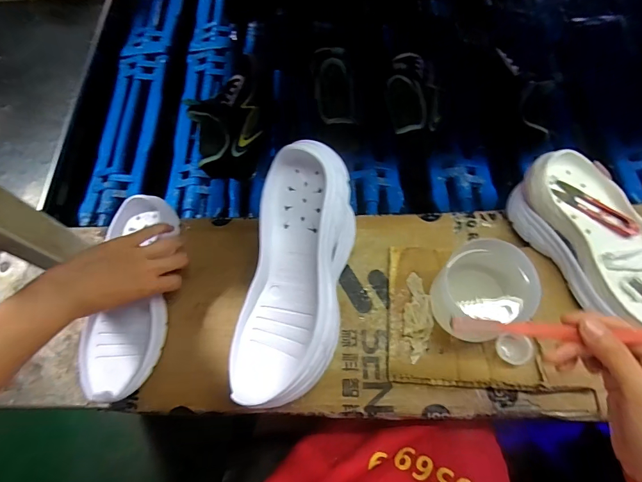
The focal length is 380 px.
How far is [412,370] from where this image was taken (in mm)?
424

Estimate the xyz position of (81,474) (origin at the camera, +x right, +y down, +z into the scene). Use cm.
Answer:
(-74.7, 72.7, 116.8)

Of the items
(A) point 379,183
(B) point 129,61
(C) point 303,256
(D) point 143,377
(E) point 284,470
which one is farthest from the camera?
(B) point 129,61

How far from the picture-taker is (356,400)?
42.4cm

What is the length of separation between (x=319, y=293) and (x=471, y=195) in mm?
334

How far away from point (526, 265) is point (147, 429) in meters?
1.210

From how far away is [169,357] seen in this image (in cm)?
44.7

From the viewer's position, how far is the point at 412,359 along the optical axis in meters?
0.427

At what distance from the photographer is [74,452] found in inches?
46.69

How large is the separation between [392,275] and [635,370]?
25.3 centimetres

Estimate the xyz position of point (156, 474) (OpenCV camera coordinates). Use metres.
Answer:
(-0.499, 0.709, 1.141)

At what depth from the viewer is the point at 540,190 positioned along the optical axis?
16.96 inches

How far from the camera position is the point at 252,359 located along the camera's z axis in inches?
14.47

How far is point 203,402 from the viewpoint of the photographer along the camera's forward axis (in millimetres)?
429

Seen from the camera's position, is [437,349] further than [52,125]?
No

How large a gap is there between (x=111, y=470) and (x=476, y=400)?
50.45 inches

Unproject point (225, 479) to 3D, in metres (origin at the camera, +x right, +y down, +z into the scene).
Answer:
(-0.140, 0.351, 0.553)

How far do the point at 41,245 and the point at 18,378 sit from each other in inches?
7.87

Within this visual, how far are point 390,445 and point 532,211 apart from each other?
0.334 metres

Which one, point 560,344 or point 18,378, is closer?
point 560,344

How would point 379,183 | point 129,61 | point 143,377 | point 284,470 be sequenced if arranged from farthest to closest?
point 129,61 > point 379,183 > point 284,470 > point 143,377

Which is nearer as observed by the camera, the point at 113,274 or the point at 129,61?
the point at 113,274

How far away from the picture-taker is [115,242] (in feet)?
1.297
